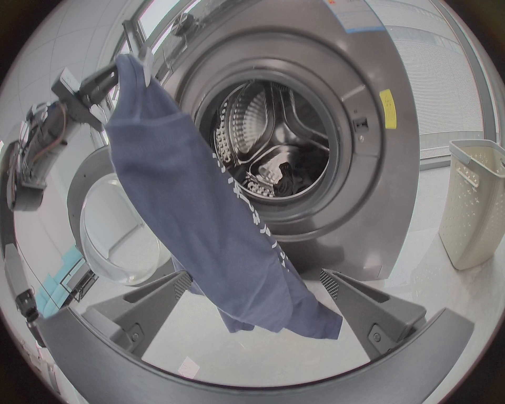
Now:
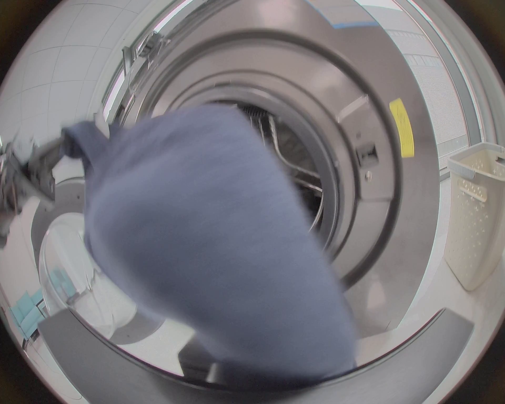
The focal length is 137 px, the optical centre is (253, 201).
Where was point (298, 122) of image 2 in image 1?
[313, 99]
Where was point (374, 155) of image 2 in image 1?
[365, 125]
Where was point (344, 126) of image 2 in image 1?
[346, 104]
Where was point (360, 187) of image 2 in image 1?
[355, 146]
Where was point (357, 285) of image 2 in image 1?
[354, 223]
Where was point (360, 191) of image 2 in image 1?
[355, 148]
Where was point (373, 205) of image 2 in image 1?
[364, 159]
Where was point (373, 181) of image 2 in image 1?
[364, 142]
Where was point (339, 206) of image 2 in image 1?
[340, 158]
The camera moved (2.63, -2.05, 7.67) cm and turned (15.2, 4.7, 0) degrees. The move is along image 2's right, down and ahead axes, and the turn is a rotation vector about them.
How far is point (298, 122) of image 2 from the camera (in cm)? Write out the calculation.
Same point in image 1: (313, 99)
Lens distortion: too large to triangulate
Estimated depth ~ 12.4 cm
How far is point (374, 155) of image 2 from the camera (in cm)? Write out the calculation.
Same point in image 1: (365, 125)
Lens distortion: too large to triangulate
Estimated depth ~ 10.8 cm
